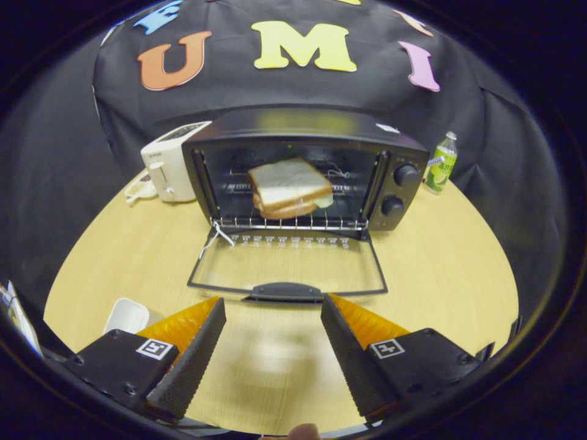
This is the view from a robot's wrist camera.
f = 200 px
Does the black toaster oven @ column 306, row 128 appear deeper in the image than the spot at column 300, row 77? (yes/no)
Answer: no
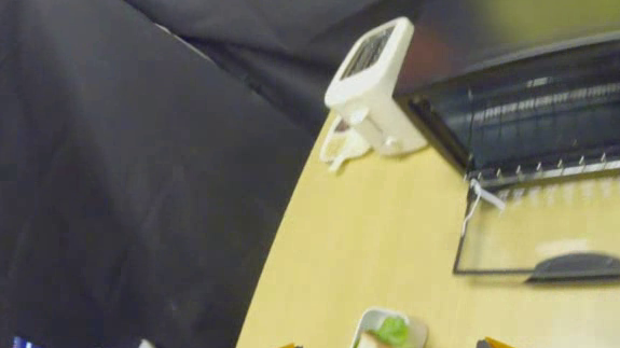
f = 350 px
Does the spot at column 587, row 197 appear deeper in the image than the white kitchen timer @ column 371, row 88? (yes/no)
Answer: no
